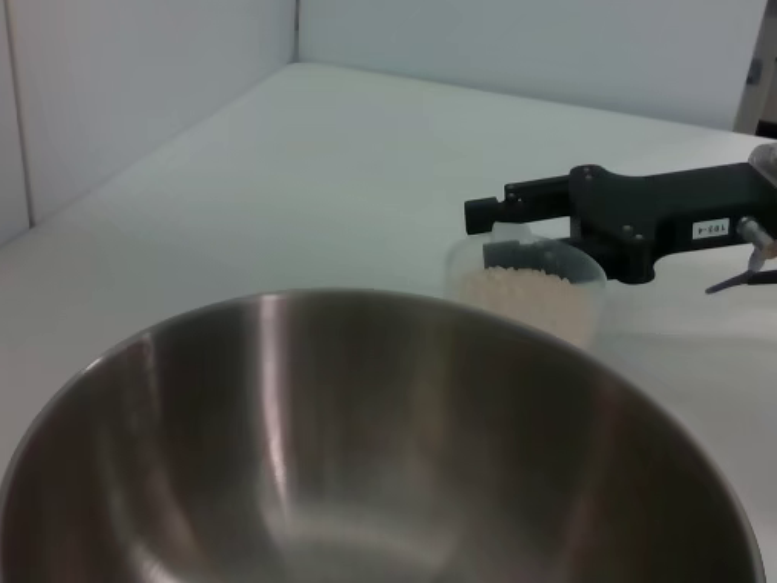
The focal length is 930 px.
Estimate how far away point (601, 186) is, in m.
0.48
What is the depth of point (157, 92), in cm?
69.9
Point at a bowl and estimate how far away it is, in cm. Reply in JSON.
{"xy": [379, 462], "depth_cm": 38.4}
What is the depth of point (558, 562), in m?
0.35
